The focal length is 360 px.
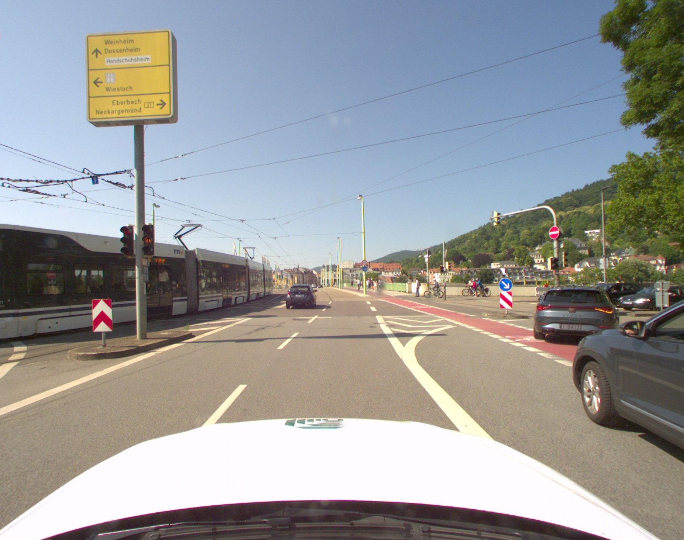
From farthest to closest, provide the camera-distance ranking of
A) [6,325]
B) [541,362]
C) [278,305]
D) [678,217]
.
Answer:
[678,217]
[278,305]
[6,325]
[541,362]

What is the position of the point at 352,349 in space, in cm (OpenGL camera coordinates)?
(21, -181, -826)

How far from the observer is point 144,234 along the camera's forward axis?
357 inches

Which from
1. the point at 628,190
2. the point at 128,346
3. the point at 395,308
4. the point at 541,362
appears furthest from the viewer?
the point at 628,190

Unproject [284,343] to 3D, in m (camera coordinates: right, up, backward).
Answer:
(-1.49, -1.87, -8.97)

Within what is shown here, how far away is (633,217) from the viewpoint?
3624cm

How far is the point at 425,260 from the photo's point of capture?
33.7 metres

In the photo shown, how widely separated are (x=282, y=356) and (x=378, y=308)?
581 inches

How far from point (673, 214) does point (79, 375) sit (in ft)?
141

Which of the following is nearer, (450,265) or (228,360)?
(228,360)

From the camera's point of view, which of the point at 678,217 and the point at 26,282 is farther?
the point at 678,217

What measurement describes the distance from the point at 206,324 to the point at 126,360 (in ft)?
21.9

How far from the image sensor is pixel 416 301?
2844 cm

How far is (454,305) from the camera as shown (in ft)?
78.2

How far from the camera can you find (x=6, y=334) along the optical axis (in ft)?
32.2

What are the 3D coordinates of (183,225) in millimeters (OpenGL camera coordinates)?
(-9636, 2611, -20931)

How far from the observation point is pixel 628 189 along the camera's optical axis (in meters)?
39.3

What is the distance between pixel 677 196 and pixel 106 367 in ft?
141

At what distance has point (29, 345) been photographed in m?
9.29

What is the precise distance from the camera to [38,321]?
10607 millimetres

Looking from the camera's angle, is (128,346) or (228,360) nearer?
(228,360)

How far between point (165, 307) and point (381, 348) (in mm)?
12122

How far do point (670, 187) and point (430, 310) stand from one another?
3201 cm
